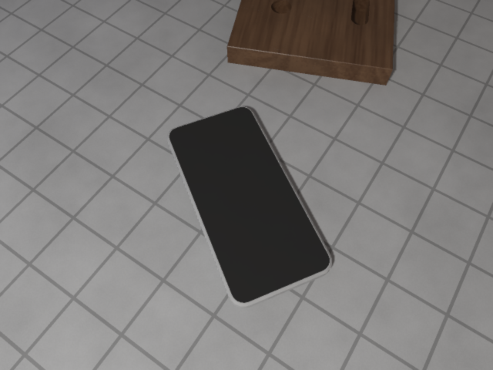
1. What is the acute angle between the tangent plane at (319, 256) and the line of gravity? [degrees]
90
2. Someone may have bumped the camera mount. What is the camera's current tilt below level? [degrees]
61
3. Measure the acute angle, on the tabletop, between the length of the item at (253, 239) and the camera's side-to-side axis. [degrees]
67
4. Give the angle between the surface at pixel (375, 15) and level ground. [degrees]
0
